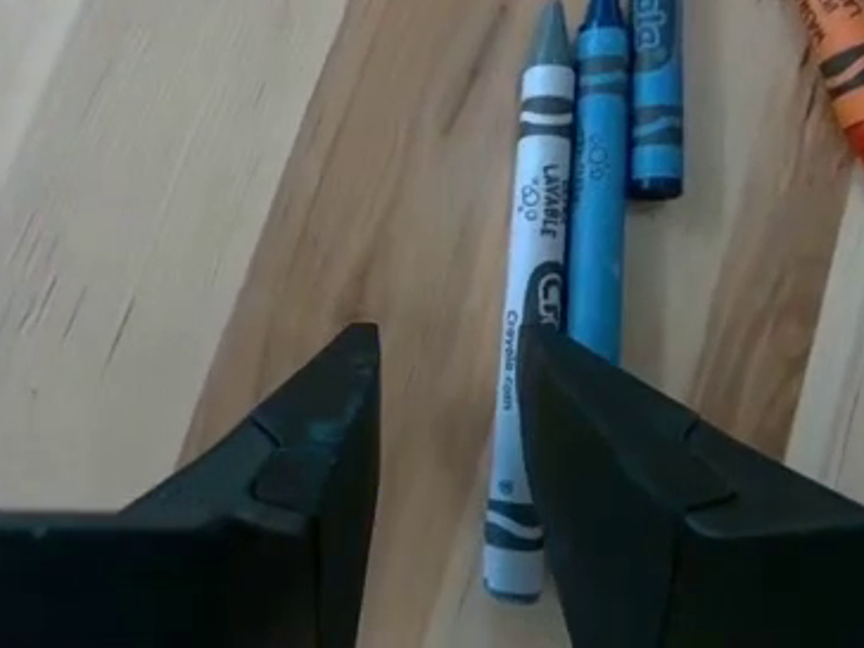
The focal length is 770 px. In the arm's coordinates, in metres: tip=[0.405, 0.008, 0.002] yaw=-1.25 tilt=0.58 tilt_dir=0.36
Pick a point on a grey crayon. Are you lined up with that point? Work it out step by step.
Grey crayon: pixel (525, 305)
Spot straight below the gripper: (454, 367)
Gap right in the picture ~ 0.010 m
Gap up in the picture ~ 0.008 m
Picture right, in the arm's axes = (cos(yaw), sin(yaw)) = (cos(-1.25), sin(-1.25)) = (0.315, -0.949)
Picture up, in the arm's axes = (-sin(yaw), cos(yaw)) = (0.949, 0.315)
Move = gap right * picture right + gap up * picture up = 0.010 * (0.315, -0.949) + 0.008 * (0.949, 0.315) = (0.011, -0.007) m
Goal = tip + move = (0.405, 0.008) + (0.011, -0.007) = (0.416, 0.001) m
Distance to move = sqrt(0.011**2 + (-0.007)**2) = 0.013 m
Lined up (within 0.02 m)? 0.013 < 0.02, so yes
